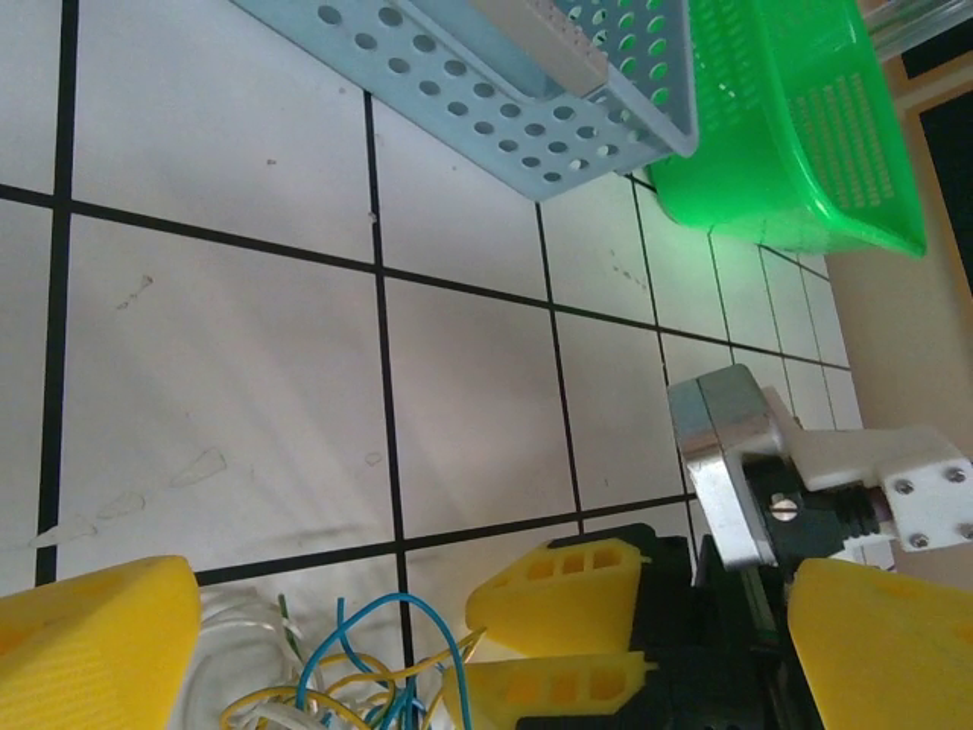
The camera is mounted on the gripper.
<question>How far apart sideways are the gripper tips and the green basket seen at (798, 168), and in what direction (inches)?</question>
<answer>Right 6.3 inches</answer>
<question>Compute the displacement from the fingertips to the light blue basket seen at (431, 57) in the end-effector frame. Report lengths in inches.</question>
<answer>Left 0.8 inches, up 3.0 inches and forward 6.9 inches</answer>
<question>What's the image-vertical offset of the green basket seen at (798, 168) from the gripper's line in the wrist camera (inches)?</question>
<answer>Up 1.1 inches</answer>
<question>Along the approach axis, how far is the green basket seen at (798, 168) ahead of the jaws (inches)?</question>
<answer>Roughly 10.0 inches</answer>
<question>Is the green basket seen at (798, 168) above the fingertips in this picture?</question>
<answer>Yes</answer>
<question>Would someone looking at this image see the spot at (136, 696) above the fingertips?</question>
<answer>No</answer>
